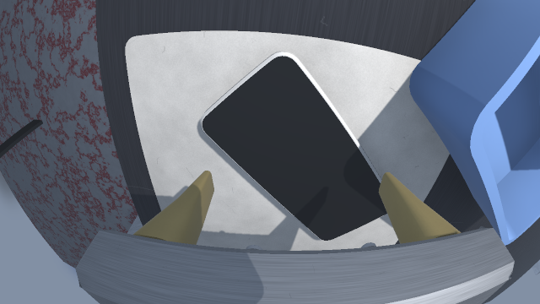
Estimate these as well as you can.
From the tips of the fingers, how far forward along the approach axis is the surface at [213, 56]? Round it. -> ~4 cm
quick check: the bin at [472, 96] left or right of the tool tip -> right
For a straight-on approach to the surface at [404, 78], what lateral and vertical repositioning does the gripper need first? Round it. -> 7 cm to the right, then 5 cm up
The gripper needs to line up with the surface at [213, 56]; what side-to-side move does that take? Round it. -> 5 cm to the left
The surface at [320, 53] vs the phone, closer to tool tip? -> the phone
